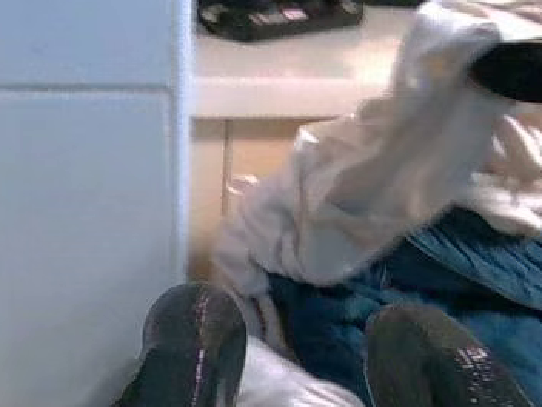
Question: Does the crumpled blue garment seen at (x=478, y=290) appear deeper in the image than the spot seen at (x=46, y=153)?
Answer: Yes

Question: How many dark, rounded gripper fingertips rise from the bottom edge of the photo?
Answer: Two

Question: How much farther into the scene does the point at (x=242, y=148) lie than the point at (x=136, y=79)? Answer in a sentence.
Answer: Subtracting the depth of the point at (x=136, y=79) from that of the point at (x=242, y=148) gives 0.302 meters.

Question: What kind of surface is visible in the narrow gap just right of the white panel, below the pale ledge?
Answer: A tan surface with a dark seam

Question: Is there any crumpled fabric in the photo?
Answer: Yes, there is crumpled fabric in the photo.

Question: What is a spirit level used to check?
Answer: A spirit level is used to check whether a surface is perfectly horizontal or vertical.

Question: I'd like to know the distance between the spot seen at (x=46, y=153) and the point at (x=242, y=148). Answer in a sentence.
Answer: The Euclidean distance from the spot seen at (x=46, y=153) to the point at (x=242, y=148) measures 0.311 meters.

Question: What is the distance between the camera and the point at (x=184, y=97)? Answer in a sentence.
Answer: The distance from the camera to the point at (x=184, y=97) comes out to 0.309 meters.

